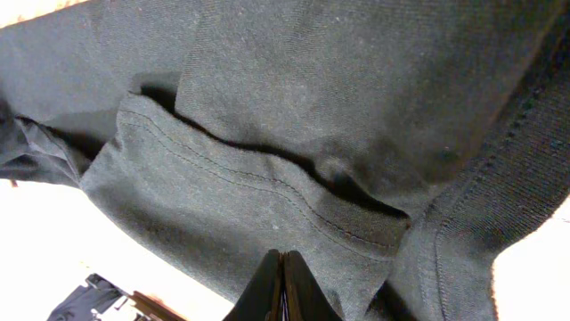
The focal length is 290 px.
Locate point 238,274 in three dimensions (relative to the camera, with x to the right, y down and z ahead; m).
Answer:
(-0.024, 0.063, 0.158)

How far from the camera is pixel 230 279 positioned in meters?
0.16

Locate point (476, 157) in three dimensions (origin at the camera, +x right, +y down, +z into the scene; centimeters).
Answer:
(6.3, -0.1, 9.3)

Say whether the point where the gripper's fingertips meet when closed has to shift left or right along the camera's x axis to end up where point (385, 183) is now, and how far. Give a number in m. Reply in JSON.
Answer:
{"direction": "right", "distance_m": 0.037}

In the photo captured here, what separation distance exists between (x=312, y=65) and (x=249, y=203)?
6.9 centimetres

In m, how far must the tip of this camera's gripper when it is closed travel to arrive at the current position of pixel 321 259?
0.03

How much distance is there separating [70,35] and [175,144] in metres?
0.11

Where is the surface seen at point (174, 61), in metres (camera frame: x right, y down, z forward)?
(-0.053, -0.048, 0.141)

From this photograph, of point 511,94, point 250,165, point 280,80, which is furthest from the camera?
point 250,165

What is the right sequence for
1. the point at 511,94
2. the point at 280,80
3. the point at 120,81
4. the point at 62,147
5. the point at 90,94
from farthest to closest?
the point at 62,147 → the point at 90,94 → the point at 120,81 → the point at 280,80 → the point at 511,94

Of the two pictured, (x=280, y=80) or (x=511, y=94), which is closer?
(x=511, y=94)

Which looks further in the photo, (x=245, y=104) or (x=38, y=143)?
(x=38, y=143)

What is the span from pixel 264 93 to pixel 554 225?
0.11 meters

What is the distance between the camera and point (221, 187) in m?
0.14

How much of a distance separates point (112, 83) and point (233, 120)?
10.8cm

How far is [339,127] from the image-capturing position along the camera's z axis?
10.4 cm

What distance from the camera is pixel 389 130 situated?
0.10m

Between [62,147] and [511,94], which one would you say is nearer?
[511,94]

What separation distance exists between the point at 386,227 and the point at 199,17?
4.28 inches

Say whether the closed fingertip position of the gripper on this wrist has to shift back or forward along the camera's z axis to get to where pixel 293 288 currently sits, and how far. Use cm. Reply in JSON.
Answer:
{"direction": "back", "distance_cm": 2.9}

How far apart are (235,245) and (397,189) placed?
93 mm

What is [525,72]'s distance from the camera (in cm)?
7.4

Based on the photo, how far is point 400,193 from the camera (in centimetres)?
10.2

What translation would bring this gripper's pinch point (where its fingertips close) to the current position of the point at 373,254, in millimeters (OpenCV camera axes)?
(35, 2, 16)

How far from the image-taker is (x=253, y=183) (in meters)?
0.13

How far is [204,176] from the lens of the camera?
0.14 metres

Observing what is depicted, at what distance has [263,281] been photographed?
0.227 ft
